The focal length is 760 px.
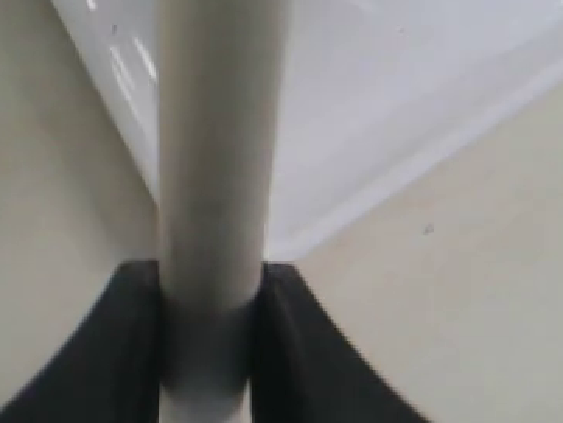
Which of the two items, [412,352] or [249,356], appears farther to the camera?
[412,352]

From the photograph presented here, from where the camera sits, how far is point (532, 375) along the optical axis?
0.312 metres

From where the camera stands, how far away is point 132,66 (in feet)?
0.676

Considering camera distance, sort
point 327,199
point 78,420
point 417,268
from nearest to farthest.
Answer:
point 78,420 < point 327,199 < point 417,268

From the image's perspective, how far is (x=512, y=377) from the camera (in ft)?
1.009

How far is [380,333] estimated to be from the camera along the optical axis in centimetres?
27.4

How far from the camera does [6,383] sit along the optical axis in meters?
0.215

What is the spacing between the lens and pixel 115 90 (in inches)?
8.15

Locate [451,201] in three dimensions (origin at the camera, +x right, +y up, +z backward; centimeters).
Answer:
(5.8, 0.4, -27.3)

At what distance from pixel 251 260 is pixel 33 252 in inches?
4.89

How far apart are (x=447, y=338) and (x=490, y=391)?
32 millimetres

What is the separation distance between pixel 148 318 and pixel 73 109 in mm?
120

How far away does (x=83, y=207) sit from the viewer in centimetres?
21.2

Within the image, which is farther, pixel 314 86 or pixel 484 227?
pixel 484 227

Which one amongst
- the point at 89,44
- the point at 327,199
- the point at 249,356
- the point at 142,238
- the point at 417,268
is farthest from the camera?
the point at 417,268

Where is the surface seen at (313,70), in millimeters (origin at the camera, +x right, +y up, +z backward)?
(10, 43, -233)

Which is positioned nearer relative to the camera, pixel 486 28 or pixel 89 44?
pixel 89 44

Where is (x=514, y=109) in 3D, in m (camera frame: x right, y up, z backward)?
(0.081, 0.036, -0.275)

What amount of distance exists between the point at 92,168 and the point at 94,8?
0.045 meters

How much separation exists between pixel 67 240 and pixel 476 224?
145mm

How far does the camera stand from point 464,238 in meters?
0.280

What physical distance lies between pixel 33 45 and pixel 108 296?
0.115 meters

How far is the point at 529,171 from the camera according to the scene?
0.938ft
